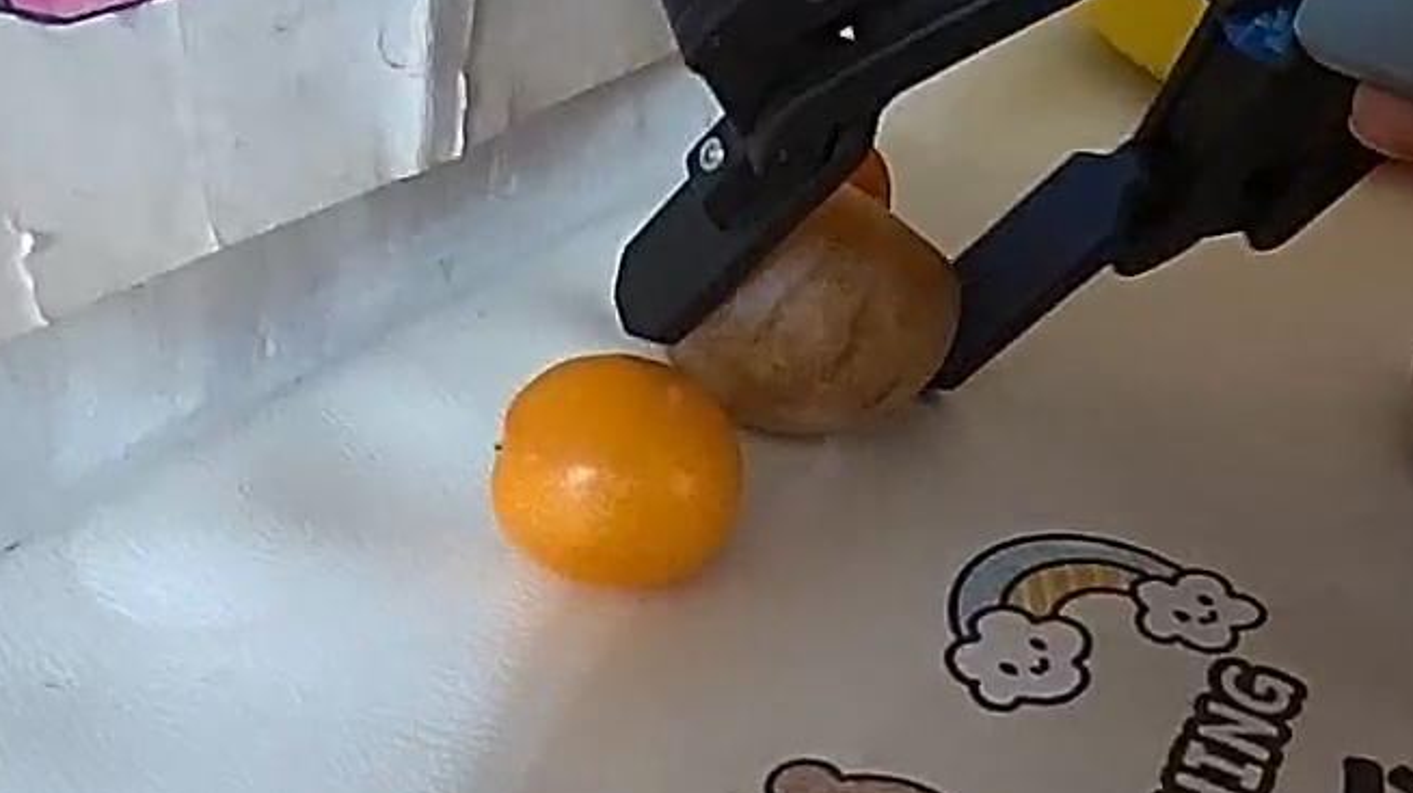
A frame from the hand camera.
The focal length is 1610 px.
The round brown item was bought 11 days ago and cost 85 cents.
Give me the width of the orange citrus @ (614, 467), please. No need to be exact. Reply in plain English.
Approximately 0.04 m.

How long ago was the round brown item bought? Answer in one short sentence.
It was bought 11 days ago.

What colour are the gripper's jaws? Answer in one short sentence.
The gripper's jaws are black.

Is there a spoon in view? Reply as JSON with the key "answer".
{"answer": "no"}

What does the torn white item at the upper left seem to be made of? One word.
Cardboard

